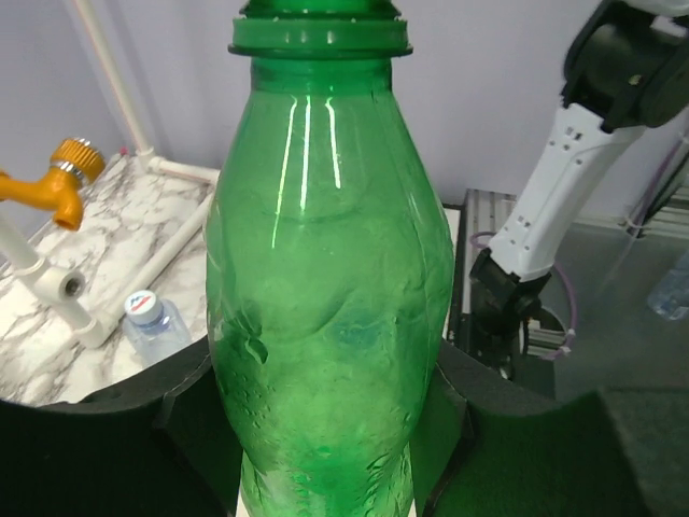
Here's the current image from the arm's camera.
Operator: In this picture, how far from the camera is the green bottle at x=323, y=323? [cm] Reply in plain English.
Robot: Depth: 7.5 cm.
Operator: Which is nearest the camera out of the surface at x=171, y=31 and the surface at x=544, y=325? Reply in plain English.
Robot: The surface at x=544, y=325 is nearer the lens.
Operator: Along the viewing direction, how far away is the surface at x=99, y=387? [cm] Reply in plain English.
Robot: The depth is 54.8 cm.
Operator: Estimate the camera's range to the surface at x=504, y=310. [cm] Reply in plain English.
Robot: Roughly 51.2 cm from the viewpoint.
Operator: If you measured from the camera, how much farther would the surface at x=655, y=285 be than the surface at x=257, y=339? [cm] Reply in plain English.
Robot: Depth difference is 59.7 cm.
